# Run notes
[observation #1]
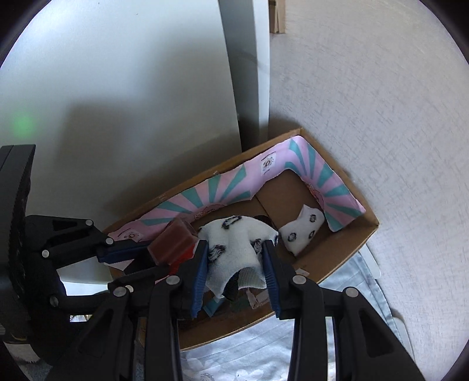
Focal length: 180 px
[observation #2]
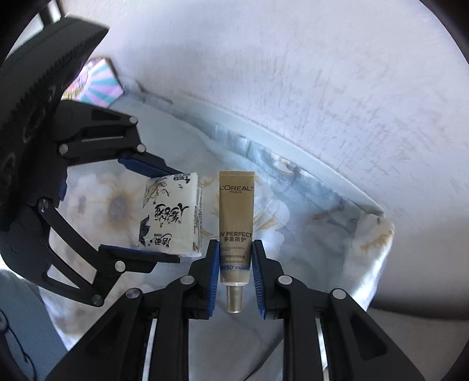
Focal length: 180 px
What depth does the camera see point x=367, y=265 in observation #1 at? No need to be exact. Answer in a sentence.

As far as I can tell, point x=367, y=265 in observation #1 is 20 centimeters from the camera.

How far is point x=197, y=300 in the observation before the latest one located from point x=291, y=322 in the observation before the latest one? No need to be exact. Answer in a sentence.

Going straight from point x=197, y=300 in the observation before the latest one to point x=291, y=322 in the observation before the latest one covers 22 centimeters.

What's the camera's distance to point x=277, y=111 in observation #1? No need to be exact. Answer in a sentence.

Point x=277, y=111 in observation #1 has a depth from the camera of 22 centimeters.

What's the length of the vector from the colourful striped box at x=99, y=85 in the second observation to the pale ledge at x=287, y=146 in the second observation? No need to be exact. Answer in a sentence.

Taking depth into account, the colourful striped box at x=99, y=85 in the second observation and the pale ledge at x=287, y=146 in the second observation are 34 centimeters apart.

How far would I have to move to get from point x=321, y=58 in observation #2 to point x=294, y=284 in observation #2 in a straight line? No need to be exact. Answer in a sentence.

The Euclidean distance from point x=321, y=58 in observation #2 to point x=294, y=284 in observation #2 measures 13 centimeters.

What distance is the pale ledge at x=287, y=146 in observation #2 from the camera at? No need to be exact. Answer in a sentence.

The camera depth at the pale ledge at x=287, y=146 in observation #2 is 16 centimeters.

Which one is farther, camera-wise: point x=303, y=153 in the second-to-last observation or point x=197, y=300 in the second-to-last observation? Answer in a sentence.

Of point x=303, y=153 in the second-to-last observation and point x=197, y=300 in the second-to-last observation, the one with the larger depth is point x=303, y=153 in the second-to-last observation.

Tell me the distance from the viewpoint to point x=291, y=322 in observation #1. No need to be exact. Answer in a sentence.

Point x=291, y=322 in observation #1 lies at roughly 20 centimeters from the camera.

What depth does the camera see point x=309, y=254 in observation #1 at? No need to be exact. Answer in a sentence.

Looking through the camera, point x=309, y=254 in observation #1 is about 22 centimeters away.

